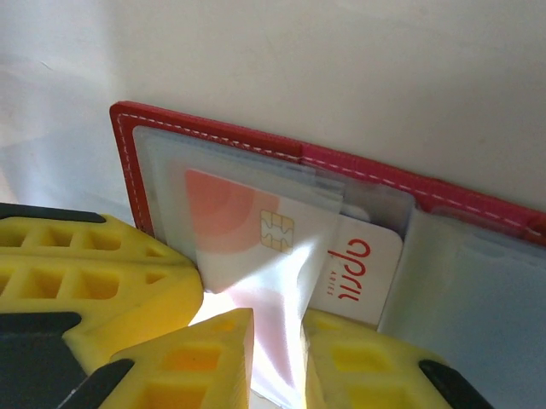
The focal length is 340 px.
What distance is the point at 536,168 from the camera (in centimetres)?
5.3

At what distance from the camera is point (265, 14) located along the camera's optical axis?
65 mm

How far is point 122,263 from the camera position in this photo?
94 millimetres

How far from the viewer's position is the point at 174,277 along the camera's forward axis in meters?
0.097

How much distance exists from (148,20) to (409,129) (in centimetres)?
6.7

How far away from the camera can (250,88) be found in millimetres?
75

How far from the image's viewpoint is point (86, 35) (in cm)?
9.6

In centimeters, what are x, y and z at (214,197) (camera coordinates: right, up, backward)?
(-1.5, 0.2, -8.6)

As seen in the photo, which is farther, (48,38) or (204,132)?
(48,38)

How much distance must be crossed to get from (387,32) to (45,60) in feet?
0.378

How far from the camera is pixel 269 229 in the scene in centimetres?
8.0

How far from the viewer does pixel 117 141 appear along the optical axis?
0.100 meters

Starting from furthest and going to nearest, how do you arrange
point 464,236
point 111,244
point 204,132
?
point 111,244
point 204,132
point 464,236

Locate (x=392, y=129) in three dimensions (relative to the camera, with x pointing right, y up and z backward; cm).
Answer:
(2.3, 1.4, -6.2)

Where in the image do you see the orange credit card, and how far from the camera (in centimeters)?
[277, 345], 10.3 centimeters

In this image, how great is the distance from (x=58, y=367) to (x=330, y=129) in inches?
3.14

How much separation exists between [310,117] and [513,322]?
0.181ft

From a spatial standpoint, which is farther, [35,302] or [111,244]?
[111,244]
